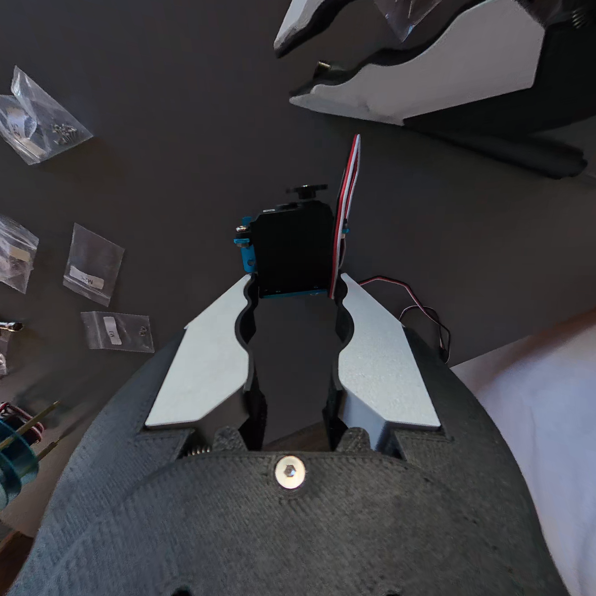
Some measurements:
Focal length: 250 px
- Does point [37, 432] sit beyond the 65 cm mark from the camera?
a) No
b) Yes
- a
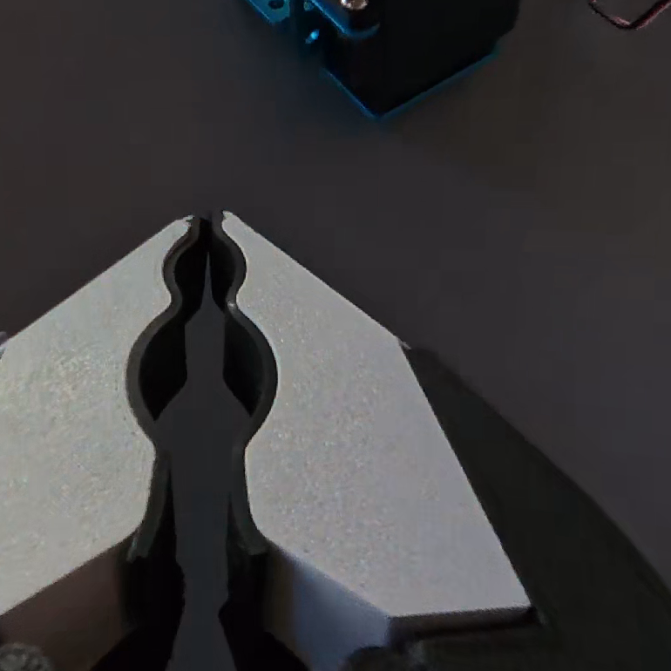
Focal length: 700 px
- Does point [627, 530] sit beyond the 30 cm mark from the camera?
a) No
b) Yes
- a
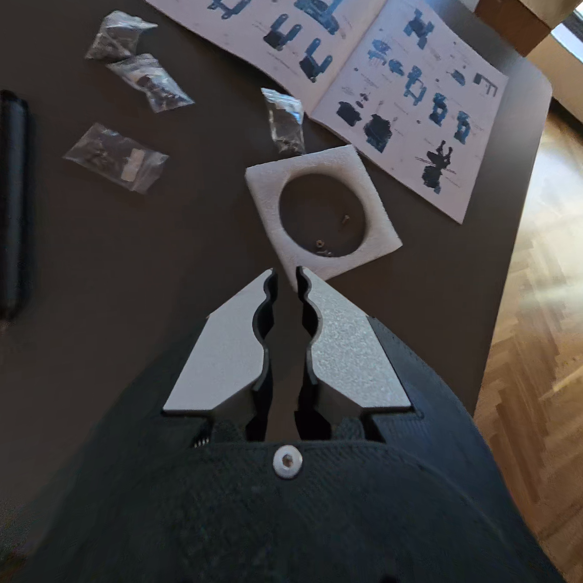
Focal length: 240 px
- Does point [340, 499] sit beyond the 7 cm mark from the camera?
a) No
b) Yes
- a
